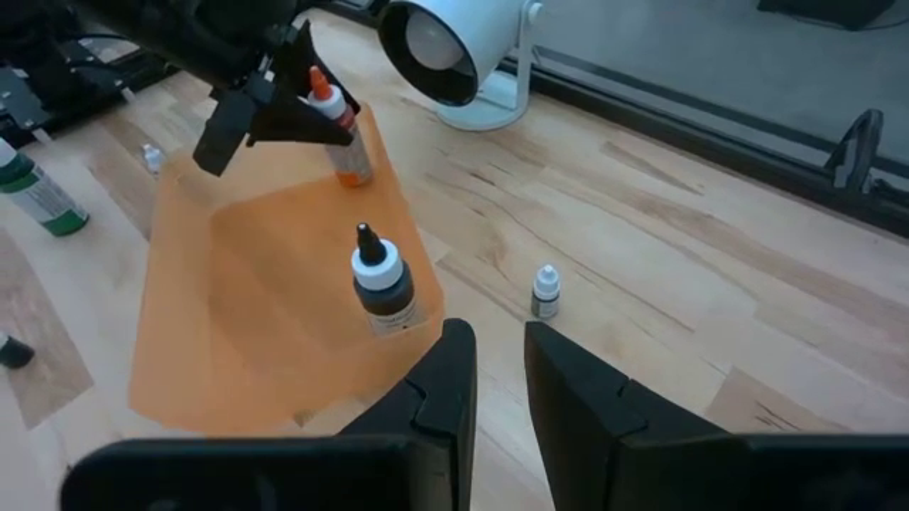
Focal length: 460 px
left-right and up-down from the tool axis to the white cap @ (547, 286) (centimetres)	5 to the right, then 7 down
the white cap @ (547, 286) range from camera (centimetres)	32
